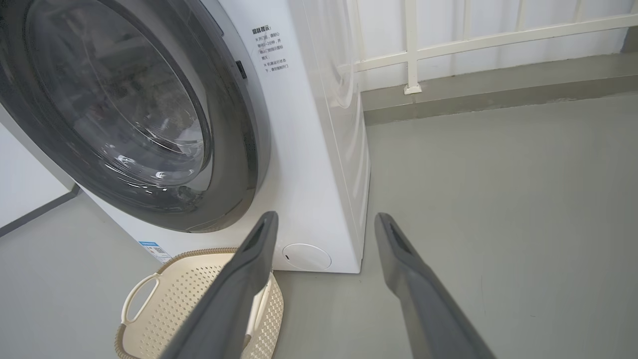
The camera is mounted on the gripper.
How much more remote from the camera is the spot at column 420, row 90 than the spot at column 524, row 254?
[A] 1042 mm
[B] 514 mm
[C] 2113 mm
[B]
I want to know how far the white railing at pixel column 414, row 50 is from the camera.
[A] 1851 mm
[B] 882 mm
[B]
From this vantage point, how far off is the spot at column 460, row 135?
[A] 1794 mm
[B] 828 mm
[B]
which one closer to camera, the spot at column 241, row 124 or the spot at column 336, row 227?
[A] the spot at column 336, row 227
[B] the spot at column 241, row 124
[B]
What distance is the spot at column 124, row 131 from the camera at?
[A] 228 mm
[B] 64 mm
[C] 121 mm
[D] 430 mm
[D]
Report the depth value at the spot at column 546, row 161.
[A] 259 mm
[B] 401 mm
[C] 621 mm
[D] 961 mm
[C]
